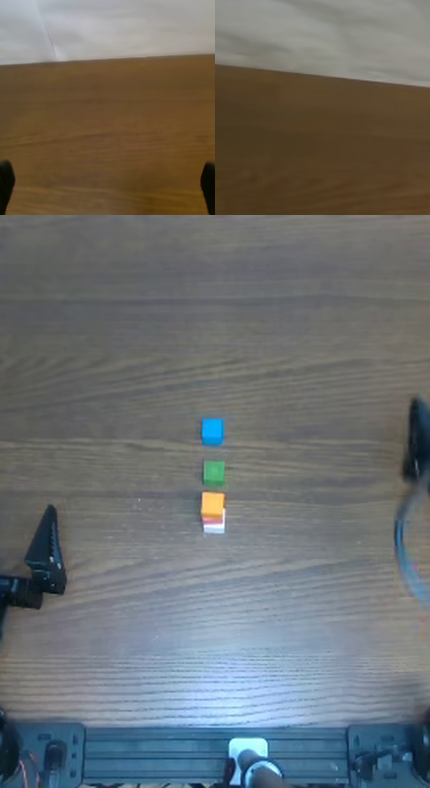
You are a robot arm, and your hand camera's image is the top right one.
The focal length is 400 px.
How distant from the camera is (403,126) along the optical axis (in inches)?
20.35

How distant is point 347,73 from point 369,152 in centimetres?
20.8

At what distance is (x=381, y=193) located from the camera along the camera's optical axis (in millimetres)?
394

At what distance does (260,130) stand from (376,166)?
142mm

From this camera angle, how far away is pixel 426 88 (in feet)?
2.072

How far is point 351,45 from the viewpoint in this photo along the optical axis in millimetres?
615

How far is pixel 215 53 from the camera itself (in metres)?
0.635

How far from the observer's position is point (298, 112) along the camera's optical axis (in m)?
0.527

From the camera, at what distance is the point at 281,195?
1.262 feet

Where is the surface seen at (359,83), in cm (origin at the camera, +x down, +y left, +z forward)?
(-3.7, -5.8, 62.8)

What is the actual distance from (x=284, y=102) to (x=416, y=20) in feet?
0.748

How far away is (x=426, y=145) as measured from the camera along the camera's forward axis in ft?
1.573

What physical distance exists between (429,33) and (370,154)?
24.3cm

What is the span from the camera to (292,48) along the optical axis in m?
0.623

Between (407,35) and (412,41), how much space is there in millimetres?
12

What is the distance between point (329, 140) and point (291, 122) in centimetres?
5.6

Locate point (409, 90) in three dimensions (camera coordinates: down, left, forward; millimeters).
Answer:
(-26, -137, 617)

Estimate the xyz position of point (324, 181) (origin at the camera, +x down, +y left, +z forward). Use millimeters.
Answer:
(74, -3, 407)
